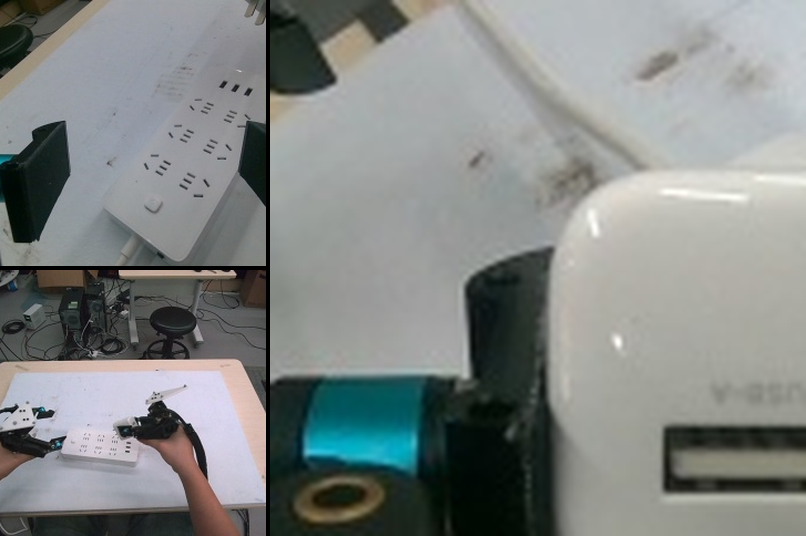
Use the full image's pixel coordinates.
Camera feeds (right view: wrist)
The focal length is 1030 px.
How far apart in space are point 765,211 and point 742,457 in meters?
0.02

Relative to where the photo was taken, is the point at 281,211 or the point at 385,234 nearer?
the point at 385,234

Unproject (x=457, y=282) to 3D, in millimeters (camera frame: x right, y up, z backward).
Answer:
(-28, -6, -375)

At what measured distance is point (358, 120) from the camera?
48.3 centimetres

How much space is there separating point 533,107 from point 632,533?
0.37 metres

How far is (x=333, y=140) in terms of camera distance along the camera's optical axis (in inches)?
18.94

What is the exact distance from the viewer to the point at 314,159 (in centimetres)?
47.8

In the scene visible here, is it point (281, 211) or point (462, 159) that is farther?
point (281, 211)

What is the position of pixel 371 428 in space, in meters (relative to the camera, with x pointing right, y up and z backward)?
(-0.012, -0.012, -0.073)

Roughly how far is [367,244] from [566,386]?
355 millimetres

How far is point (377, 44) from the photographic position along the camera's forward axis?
0.54m

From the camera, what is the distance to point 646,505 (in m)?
0.07

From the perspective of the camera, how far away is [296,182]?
0.47 m

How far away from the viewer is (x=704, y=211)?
6.6 centimetres

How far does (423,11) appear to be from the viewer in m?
0.54

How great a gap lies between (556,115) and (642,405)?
14.14 inches
